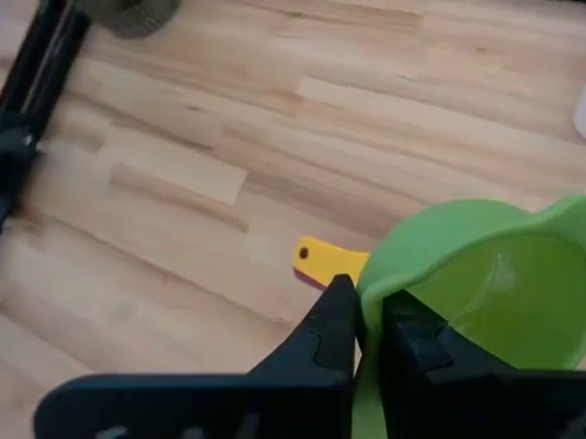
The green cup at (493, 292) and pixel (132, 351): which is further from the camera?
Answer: pixel (132, 351)
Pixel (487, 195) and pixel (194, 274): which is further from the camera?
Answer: pixel (194, 274)
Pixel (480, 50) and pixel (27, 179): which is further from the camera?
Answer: pixel (27, 179)
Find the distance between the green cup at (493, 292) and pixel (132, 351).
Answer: 426 mm
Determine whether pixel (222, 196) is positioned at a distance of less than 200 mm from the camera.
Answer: no
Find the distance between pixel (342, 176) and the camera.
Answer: 401 mm
